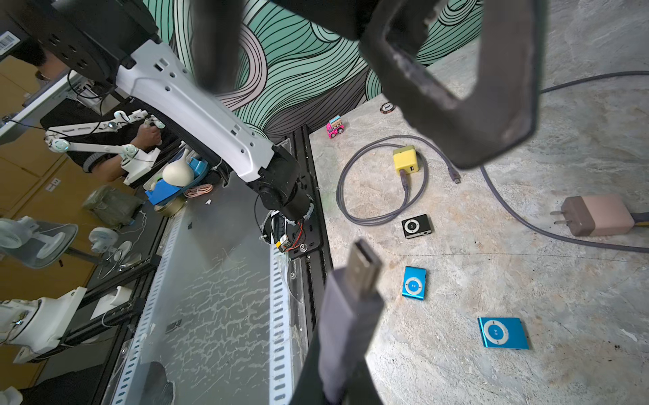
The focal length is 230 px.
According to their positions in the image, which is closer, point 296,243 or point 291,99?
point 296,243

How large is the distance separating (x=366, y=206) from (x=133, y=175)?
1077 millimetres

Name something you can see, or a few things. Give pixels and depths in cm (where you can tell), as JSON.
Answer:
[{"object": "pink charger", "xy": [597, 216], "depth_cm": 26.0}, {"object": "grey USB plug", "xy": [362, 267]}]

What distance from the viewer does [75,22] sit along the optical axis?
0.219 m

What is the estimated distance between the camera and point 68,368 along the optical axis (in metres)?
0.542

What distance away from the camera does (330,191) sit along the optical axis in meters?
0.498

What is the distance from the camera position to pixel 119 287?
1.957 feet

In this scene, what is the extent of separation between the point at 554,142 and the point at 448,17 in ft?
1.250

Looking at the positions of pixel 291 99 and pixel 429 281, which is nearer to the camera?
pixel 429 281

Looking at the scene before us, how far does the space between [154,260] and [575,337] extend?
2.683 ft

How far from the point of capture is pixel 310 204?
47.5 cm

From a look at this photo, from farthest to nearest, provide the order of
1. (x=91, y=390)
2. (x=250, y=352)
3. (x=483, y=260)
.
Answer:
(x=91, y=390), (x=250, y=352), (x=483, y=260)

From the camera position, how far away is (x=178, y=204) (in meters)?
0.714

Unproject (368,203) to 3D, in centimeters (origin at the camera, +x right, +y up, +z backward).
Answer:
(7.4, -0.6, -44.0)

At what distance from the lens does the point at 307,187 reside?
0.520 meters

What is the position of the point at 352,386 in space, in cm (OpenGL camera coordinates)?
(0.6, -4.7, -6.2)

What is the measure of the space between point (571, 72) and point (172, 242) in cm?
96.6

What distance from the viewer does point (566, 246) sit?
0.280m
